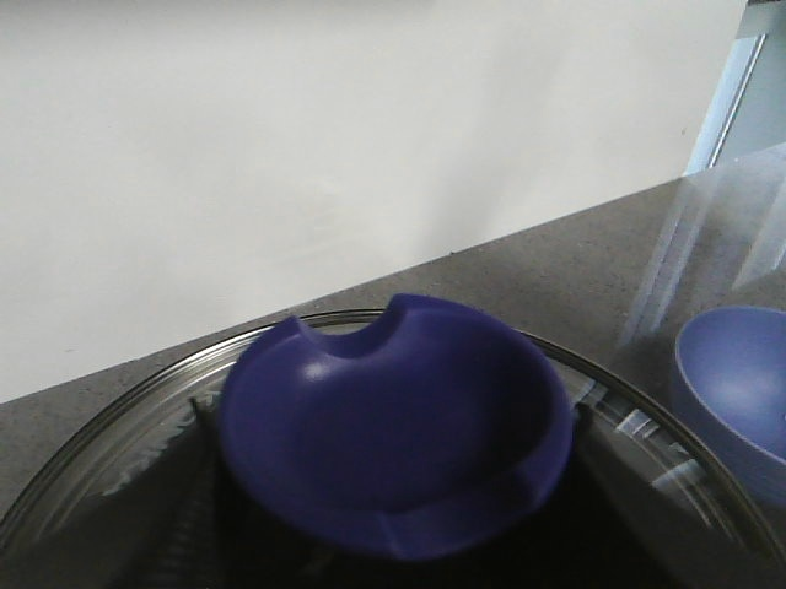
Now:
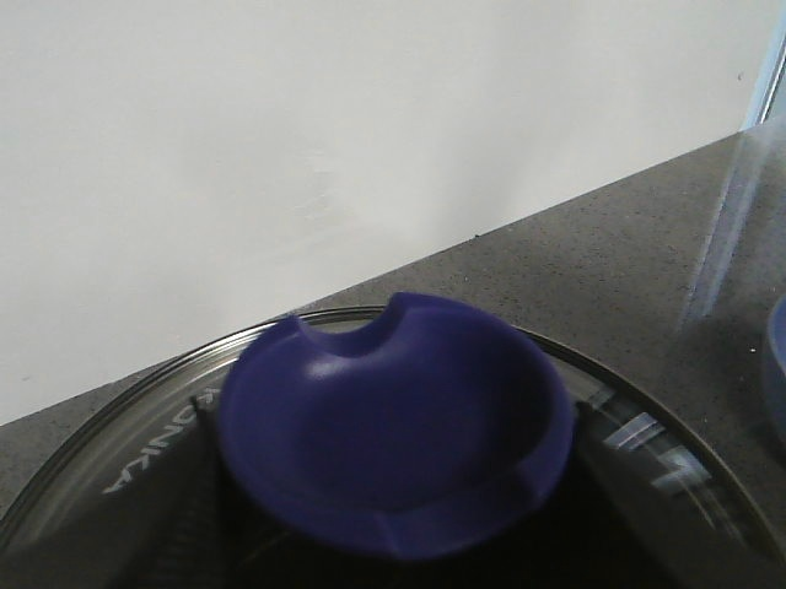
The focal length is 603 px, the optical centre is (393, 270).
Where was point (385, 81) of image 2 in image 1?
[387, 121]
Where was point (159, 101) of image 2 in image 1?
[207, 128]
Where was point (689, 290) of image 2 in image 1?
[624, 310]
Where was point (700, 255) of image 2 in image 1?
[636, 282]
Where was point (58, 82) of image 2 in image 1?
[132, 110]
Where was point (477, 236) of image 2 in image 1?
[452, 253]
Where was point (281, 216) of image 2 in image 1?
[292, 226]
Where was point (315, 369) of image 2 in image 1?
moved
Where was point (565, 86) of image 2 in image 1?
[534, 132]
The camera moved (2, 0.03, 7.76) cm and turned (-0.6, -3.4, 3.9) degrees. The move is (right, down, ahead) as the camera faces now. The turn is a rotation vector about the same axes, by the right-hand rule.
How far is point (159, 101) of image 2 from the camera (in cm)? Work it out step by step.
Same point in image 1: (207, 128)
Lens distortion: small
Corrected for the turn = (207, 128) rotated by (0.6, 3.4, -3.9) degrees = (236, 135)
Disparity in x = 236 - 159 = 77 px
Pixels from centre = 236 - 393 = -157 px
Depth = (focal length · move right - pixels from centre · move ahead) / disparity = (603 · 2 - (-157) · 7.76) / 77 = (1206 - (-1218.32)) / 77 = 2424.32 / 77 = 31.5 cm
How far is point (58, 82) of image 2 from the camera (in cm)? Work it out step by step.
Same point in image 1: (132, 110)
Lens distortion: small
Corrected for the turn = (132, 110) rotated by (0.6, 3.4, -3.9) degrees = (163, 124)
Disparity in x = 163 - 58 = 105 px
Pixels from centre = 163 - 393 = -230 px
Depth = (focal length · move right - pixels from centre · move ahead) / disparity = (603 · 2 - (-230) · 7.76) / 105 = (1206 - (-1784.8)) / 105 = 2990.8 / 105 = 28.5 cm
